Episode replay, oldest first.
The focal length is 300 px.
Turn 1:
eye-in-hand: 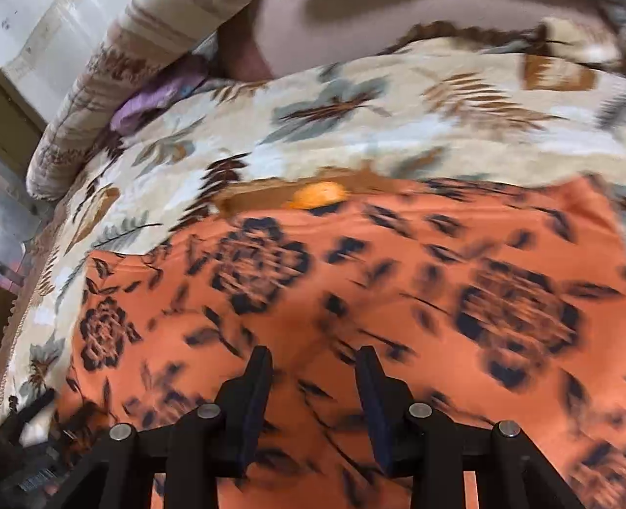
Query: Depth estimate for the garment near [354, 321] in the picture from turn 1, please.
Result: around 16.5 centimeters
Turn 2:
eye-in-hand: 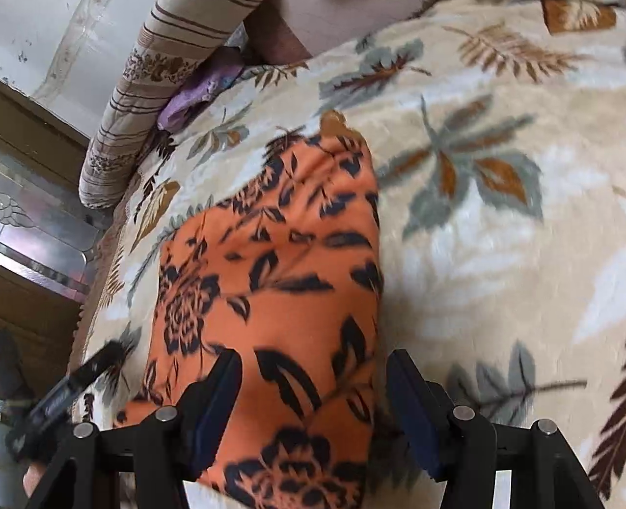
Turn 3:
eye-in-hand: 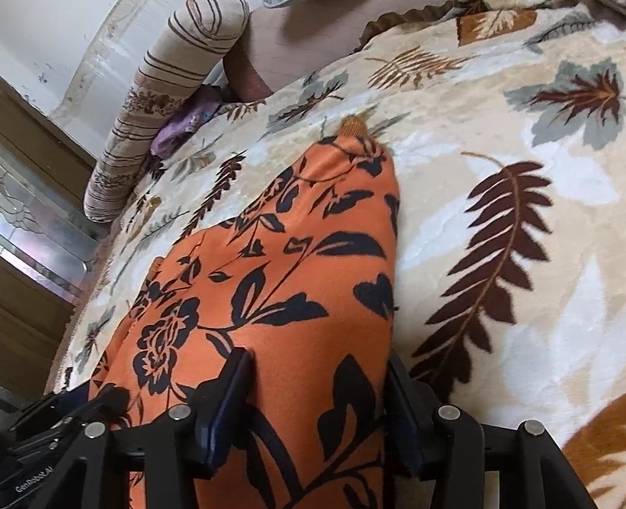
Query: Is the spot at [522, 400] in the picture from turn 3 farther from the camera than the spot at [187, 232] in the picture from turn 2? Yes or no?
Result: no
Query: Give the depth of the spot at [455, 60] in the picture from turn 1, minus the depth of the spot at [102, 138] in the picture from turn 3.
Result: -74.0 centimeters
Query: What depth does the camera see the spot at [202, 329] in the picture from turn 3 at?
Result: around 14.5 centimeters
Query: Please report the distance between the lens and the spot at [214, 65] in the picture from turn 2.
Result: around 46.5 centimeters
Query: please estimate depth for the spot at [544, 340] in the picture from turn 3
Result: around 10.6 centimeters
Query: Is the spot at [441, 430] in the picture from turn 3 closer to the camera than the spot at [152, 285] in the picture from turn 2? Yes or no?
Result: yes
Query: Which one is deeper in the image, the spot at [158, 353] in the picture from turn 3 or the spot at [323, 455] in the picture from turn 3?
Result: the spot at [158, 353] in the picture from turn 3
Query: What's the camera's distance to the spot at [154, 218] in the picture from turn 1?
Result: around 33.8 centimeters
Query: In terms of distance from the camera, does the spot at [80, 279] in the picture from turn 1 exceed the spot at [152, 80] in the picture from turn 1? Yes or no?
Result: no
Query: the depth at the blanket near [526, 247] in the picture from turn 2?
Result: around 15.8 centimeters
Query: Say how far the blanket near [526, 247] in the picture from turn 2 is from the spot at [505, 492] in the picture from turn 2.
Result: around 14.8 centimeters
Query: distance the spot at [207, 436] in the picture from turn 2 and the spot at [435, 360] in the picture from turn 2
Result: around 13.7 centimeters
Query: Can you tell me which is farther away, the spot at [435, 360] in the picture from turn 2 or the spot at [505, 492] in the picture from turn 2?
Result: the spot at [435, 360] in the picture from turn 2
